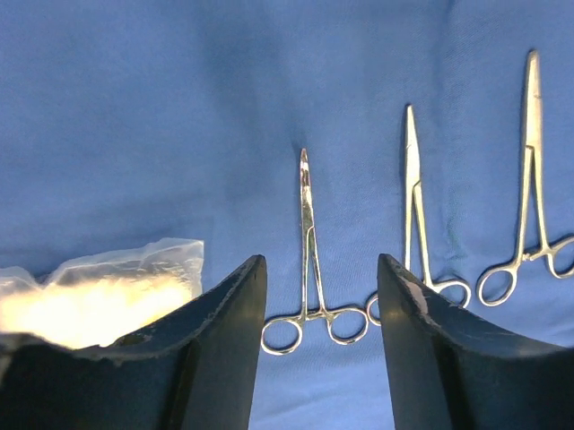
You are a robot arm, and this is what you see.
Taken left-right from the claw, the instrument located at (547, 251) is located 129 mm to the right.
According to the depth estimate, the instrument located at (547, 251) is 220 mm from the camera.
